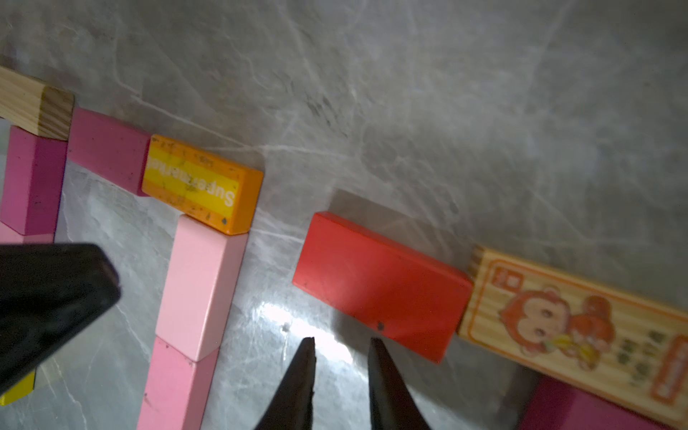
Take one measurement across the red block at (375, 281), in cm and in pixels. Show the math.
Physical size ≈ 6.0 cm
Edge pixels: (302, 247), (459, 322)
Apparent size = √((459 - 302)² + (322 - 247)²) = 174 px
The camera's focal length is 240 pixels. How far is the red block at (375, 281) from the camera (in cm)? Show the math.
Depth = focal length · physical size / apparent size = 240 · 6.0 / 174 = 8.3 cm
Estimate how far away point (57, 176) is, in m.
0.16
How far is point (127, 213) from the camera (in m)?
0.15
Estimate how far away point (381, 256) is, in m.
0.09
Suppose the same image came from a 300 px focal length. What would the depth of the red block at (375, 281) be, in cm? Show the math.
Depth = focal length · physical size / apparent size = 300 · 6.0 / 174 = 10.3 cm
